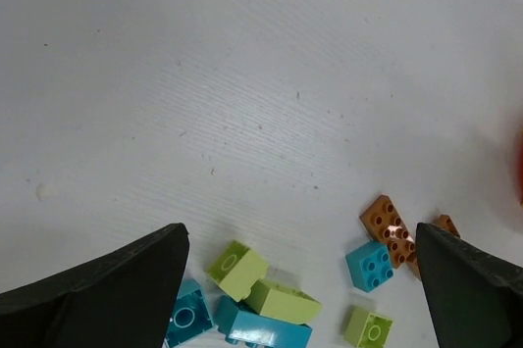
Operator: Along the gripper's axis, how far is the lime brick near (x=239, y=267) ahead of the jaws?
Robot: ~3.6cm.
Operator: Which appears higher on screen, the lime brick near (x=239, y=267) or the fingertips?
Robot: The fingertips.
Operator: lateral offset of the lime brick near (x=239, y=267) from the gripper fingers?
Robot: 4.2cm left.
